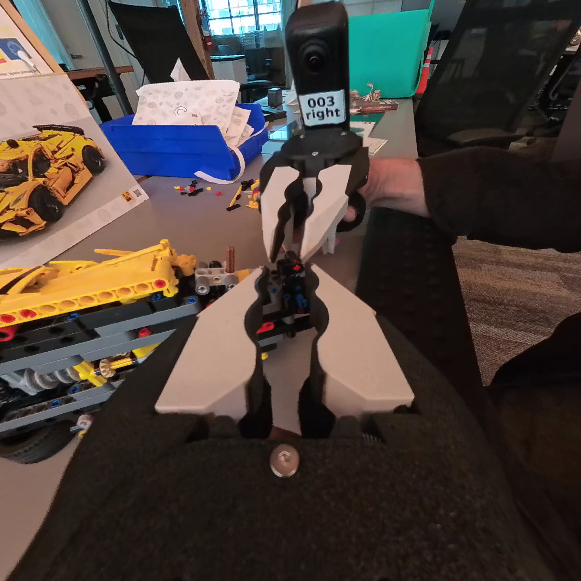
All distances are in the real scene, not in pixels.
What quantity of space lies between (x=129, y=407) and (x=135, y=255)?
96mm

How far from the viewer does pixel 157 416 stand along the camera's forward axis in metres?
0.061

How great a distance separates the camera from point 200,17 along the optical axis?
3211 millimetres

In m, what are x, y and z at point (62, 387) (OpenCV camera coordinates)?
(-0.147, 0.063, 0.157)

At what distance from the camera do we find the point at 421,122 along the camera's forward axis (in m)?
1.096

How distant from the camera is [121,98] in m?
0.632

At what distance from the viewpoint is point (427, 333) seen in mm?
205

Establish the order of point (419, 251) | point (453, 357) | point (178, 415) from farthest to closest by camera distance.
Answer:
point (419, 251) > point (453, 357) > point (178, 415)

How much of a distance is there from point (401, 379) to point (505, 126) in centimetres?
118.4

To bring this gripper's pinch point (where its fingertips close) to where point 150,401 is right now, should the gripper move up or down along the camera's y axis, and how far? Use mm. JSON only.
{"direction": "down", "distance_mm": 44}

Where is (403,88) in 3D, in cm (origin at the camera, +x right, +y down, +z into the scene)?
(48.8, -86.9, 105.0)

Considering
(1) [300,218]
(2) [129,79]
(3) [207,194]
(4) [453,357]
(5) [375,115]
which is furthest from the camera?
(2) [129,79]

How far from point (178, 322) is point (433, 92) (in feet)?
4.690

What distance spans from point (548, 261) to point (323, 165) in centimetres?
174.9

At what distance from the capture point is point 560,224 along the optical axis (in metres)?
0.270

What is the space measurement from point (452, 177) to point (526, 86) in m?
0.895

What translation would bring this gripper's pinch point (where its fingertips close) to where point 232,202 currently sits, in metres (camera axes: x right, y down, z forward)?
(-0.104, -0.142, 0.281)

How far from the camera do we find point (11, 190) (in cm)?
30.9

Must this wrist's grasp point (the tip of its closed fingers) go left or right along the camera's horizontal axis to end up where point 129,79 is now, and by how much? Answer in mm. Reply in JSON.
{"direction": "left", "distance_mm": 2400}

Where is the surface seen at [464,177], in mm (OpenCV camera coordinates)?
(205, -133, 287)

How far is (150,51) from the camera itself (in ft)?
3.513

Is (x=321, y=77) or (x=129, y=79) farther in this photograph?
(x=129, y=79)

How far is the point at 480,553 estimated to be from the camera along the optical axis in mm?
39

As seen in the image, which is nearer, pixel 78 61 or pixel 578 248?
pixel 578 248

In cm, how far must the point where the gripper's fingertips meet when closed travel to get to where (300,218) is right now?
9.5

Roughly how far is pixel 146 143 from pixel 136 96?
460.6 centimetres
